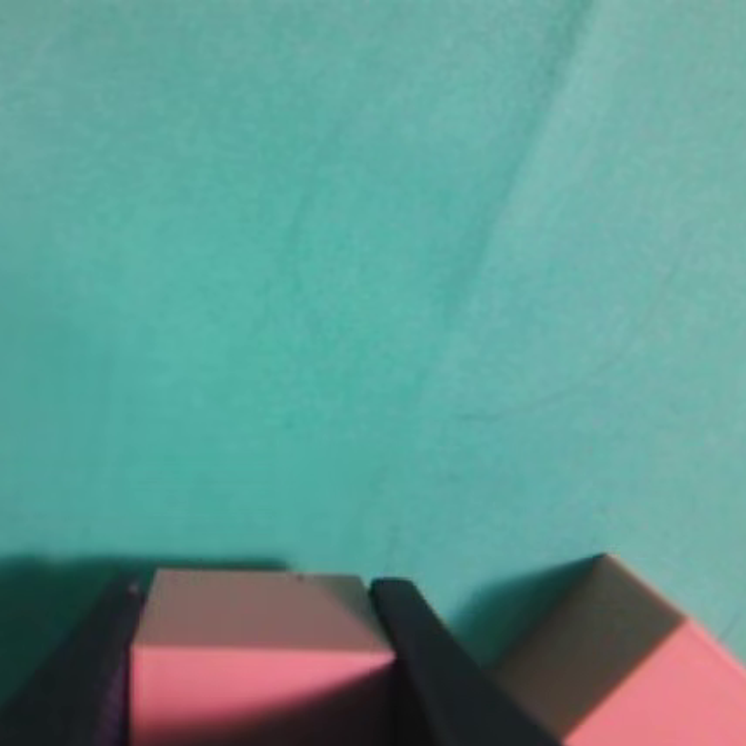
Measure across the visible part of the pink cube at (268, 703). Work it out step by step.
Real span ~ 2.8 cm
Opposite edges: (131, 703), (387, 703)
Span in the image = 387 - 131 = 256 px
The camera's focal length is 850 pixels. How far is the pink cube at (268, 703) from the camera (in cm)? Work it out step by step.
Depth = focal length * real span / span in the image = 850 * 2.8 / 256 = 9.3 cm
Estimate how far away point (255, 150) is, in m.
0.14
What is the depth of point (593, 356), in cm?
14.0
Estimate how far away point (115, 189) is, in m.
0.14
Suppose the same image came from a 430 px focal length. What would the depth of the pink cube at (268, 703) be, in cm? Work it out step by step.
Depth = focal length * real span / span in the image = 430 * 2.8 / 256 = 4.7 cm
